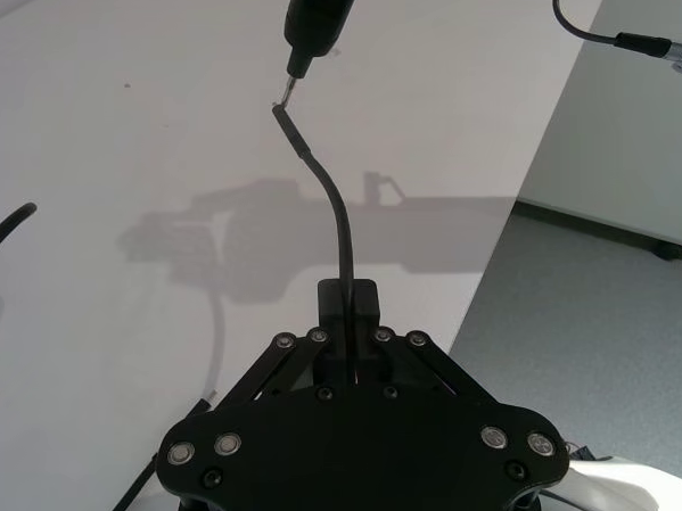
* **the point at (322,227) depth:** 335 mm
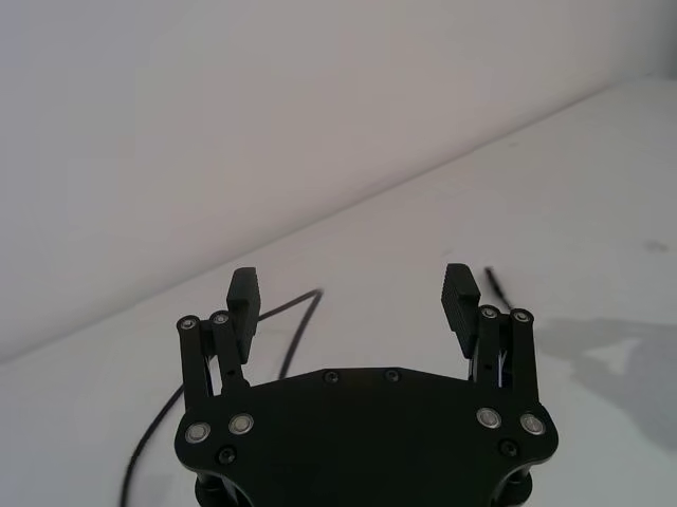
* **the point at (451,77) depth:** 554 mm
